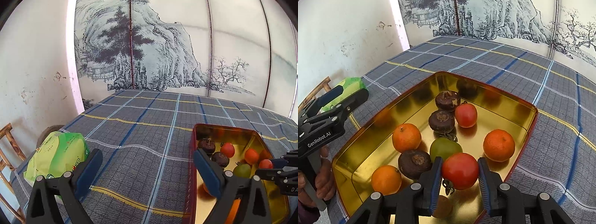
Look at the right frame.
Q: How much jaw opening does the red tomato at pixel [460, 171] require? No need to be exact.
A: ~1 inch
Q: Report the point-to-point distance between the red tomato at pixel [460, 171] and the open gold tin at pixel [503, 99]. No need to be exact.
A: ~5 inches
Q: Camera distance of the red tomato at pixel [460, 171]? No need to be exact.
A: ~4 inches
